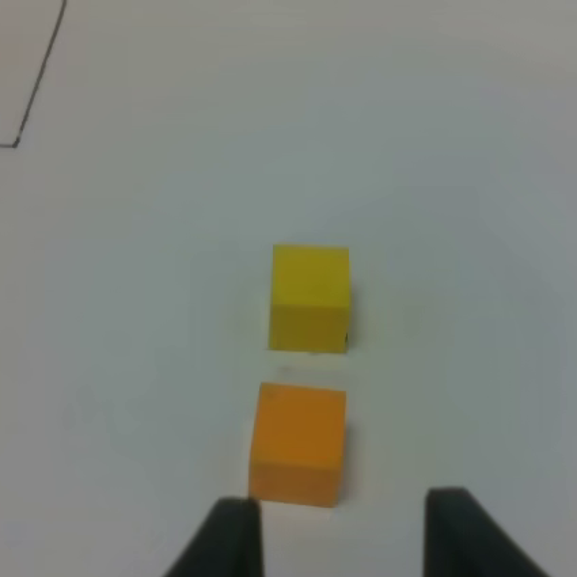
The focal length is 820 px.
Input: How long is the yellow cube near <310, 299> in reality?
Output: approximately 0.056m
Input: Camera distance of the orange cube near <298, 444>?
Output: approximately 0.363m
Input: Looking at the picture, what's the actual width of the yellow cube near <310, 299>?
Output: approximately 0.040m
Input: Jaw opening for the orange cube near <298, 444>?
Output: approximately 0.040m
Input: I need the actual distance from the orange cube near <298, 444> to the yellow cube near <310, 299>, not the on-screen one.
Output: approximately 0.083m
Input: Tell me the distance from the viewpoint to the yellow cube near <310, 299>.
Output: approximately 0.414m
